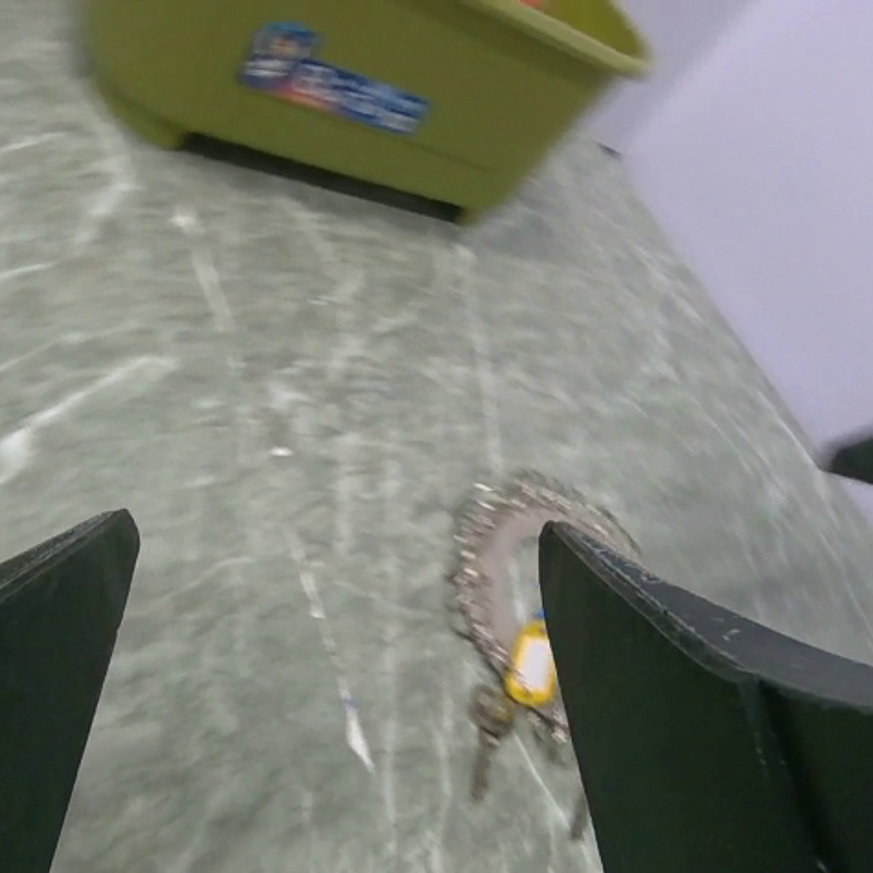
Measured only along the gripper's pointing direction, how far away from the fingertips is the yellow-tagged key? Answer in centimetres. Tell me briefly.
That'd be 5 centimeters.
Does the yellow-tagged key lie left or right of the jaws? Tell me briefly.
From what I can see, right.
